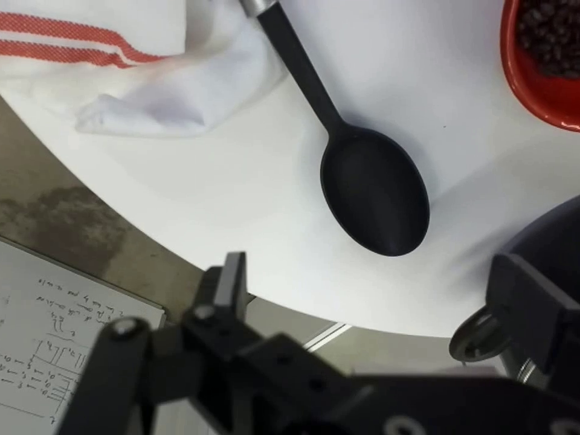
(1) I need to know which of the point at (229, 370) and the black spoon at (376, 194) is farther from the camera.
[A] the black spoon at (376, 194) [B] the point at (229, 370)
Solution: A
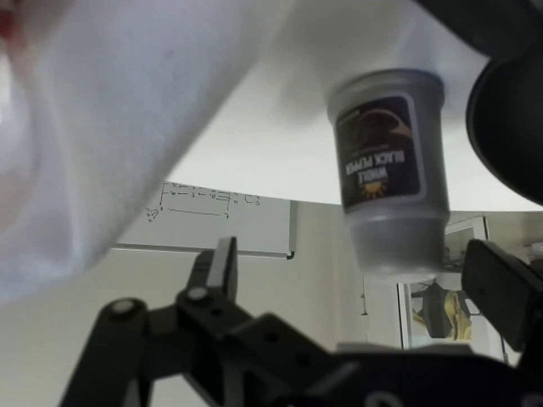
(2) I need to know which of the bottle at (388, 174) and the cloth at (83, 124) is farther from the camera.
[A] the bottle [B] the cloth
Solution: A
